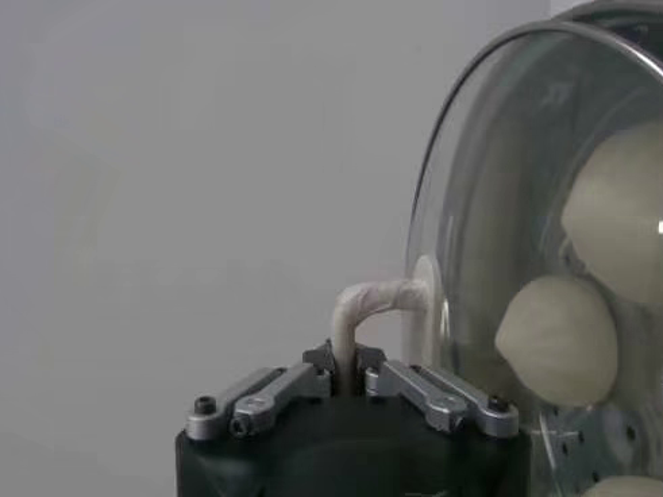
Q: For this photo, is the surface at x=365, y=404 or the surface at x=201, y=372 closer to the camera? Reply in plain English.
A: Closer: the surface at x=365, y=404
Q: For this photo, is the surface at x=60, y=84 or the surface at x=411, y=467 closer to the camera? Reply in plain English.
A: Closer: the surface at x=411, y=467
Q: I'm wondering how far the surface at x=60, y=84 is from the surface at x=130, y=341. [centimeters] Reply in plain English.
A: Somewhere around 30.1 cm.
